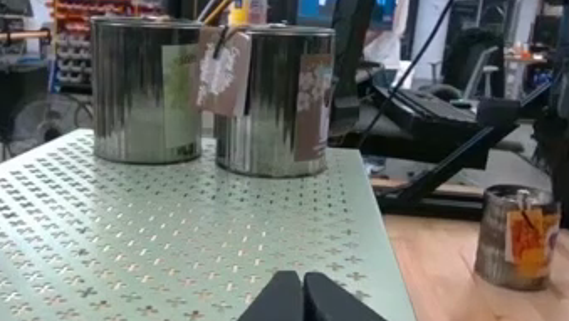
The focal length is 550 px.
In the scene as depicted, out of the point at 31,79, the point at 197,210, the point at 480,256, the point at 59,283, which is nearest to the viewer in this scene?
the point at 59,283

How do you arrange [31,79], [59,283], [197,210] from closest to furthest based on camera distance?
[59,283], [197,210], [31,79]

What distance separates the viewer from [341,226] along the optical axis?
0.919 feet

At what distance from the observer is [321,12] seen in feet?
3.140

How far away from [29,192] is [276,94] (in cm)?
15.3

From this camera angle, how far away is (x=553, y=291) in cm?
58.3

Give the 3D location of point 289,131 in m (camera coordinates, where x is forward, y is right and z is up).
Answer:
(0.346, 0.003, 0.017)

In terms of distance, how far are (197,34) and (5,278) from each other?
0.667ft

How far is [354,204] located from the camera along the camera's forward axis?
31.1 cm

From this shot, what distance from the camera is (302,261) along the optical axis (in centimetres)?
23.3

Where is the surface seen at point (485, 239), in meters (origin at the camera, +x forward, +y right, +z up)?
(0.594, 0.217, -0.086)

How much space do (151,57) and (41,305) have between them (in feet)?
0.629

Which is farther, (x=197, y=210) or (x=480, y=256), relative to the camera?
(x=480, y=256)

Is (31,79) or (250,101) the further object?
(31,79)

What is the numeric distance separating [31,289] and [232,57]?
0.195 metres

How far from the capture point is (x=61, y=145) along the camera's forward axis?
36.7 cm

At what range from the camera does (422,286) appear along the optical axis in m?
0.567

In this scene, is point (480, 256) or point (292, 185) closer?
point (292, 185)

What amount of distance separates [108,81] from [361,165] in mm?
182

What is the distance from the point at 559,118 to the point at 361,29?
0.260 metres

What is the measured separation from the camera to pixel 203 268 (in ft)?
0.713

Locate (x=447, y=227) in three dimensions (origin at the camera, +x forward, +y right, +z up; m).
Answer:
(0.739, 0.218, -0.091)

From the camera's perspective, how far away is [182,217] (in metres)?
0.269
